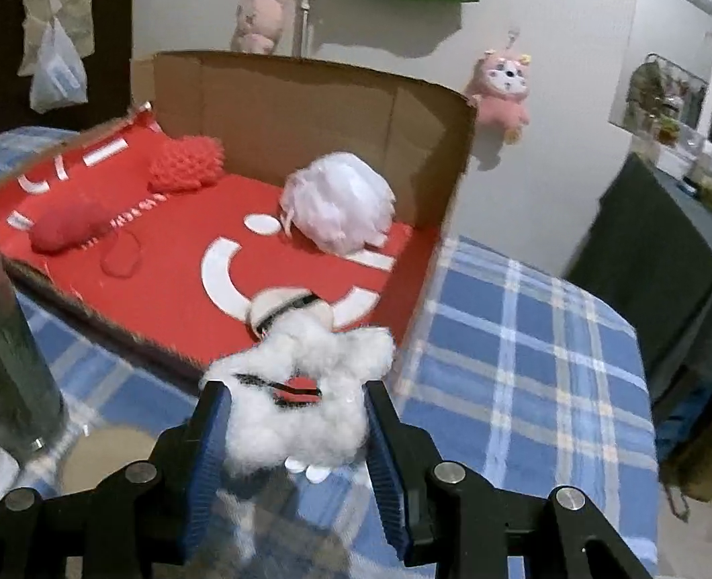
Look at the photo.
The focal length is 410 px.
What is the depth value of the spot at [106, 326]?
7.8in
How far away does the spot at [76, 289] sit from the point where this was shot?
9.9in
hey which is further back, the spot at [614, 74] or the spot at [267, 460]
The spot at [614, 74]
